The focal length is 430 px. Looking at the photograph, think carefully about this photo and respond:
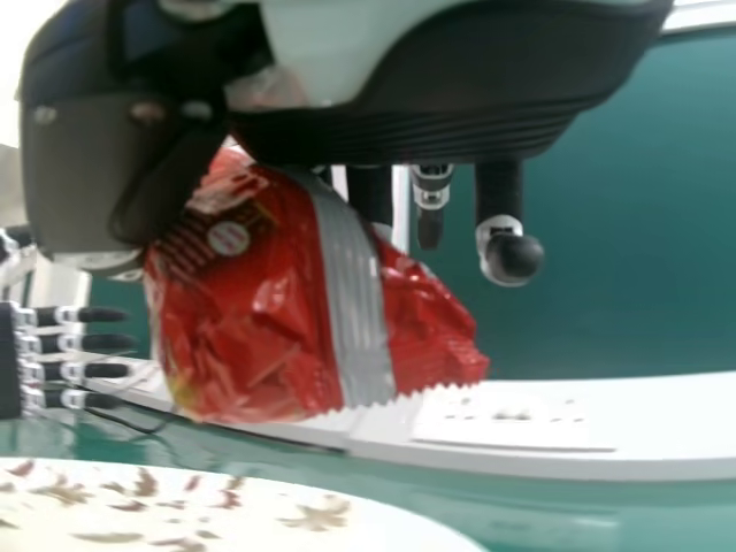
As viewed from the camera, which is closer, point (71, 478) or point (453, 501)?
point (71, 478)

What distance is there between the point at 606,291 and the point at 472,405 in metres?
0.195

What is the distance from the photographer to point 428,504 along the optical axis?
0.304 meters

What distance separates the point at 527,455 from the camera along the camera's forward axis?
0.360m

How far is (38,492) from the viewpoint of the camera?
7.11 inches

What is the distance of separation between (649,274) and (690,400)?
0.147 m

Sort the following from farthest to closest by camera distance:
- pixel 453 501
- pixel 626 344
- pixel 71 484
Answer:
pixel 626 344 → pixel 453 501 → pixel 71 484

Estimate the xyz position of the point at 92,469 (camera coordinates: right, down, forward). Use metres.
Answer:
(-0.199, 0.128, 0.230)

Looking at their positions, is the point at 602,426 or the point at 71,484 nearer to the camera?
the point at 71,484

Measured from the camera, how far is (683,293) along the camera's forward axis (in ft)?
1.322

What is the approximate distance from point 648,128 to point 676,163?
0.186 feet

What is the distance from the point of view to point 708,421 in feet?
1.015

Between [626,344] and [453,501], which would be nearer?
[453,501]

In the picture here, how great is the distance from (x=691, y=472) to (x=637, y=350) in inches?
6.21

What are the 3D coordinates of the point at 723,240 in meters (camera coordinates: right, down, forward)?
(0.357, -0.038, 0.387)

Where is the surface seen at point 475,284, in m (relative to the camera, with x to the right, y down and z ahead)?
(0.104, 0.010, 0.535)

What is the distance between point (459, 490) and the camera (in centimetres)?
33.2

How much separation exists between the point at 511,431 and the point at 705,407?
7.32 inches

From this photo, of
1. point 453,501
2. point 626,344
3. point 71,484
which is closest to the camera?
point 71,484

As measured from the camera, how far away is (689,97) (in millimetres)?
423

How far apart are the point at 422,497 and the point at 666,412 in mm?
235

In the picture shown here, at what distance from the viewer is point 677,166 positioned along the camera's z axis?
0.424 m

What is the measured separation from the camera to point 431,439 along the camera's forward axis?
41.3cm
